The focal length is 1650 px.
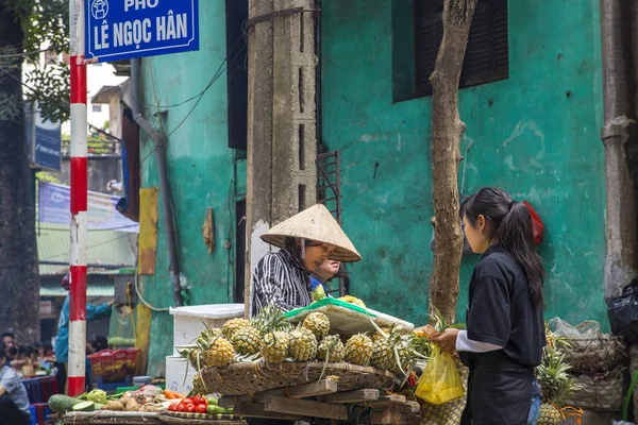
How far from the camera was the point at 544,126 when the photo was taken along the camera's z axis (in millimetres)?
15267

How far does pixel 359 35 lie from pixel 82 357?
8139mm

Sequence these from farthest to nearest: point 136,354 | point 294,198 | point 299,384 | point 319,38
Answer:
point 136,354 > point 319,38 > point 294,198 > point 299,384

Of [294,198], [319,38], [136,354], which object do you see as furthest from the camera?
[136,354]

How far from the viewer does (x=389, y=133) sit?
18416 mm

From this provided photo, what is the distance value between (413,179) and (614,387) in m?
4.89

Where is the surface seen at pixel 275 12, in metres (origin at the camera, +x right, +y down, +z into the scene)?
(-0.32, -1.48, 12.21)

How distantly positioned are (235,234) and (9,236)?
10.5 meters

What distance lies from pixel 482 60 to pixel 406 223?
1.99 meters

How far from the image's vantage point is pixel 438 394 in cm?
765

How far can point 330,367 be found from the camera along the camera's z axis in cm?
744

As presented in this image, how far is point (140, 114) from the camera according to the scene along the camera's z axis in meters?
26.7

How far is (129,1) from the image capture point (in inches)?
469

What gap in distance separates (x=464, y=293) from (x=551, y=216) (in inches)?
78.1

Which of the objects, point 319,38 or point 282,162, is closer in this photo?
point 282,162

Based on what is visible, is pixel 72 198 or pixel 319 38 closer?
pixel 72 198

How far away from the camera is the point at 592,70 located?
1443 cm

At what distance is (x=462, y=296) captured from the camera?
16.7 metres

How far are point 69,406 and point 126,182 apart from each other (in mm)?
15525

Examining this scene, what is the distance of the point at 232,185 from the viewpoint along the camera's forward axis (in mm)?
22947

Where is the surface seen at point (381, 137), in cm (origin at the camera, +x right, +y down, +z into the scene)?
(70, -84, 1860)

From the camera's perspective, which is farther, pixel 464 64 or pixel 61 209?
pixel 61 209

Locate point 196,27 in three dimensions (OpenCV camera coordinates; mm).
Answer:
(-868, -1312, 11686)
